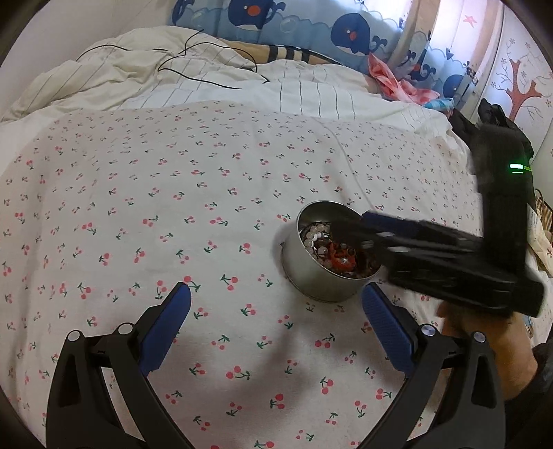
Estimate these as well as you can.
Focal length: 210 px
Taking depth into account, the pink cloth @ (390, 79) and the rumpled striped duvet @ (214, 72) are seventy-one centimetres apart.
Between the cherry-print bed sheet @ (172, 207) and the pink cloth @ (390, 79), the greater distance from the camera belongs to the pink cloth.
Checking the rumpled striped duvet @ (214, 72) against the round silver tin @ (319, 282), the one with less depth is the round silver tin.
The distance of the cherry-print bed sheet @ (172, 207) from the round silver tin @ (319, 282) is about seventeen centimetres.
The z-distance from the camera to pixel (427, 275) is nine centimetres.
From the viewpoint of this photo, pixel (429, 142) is fifty-four centimetres away.
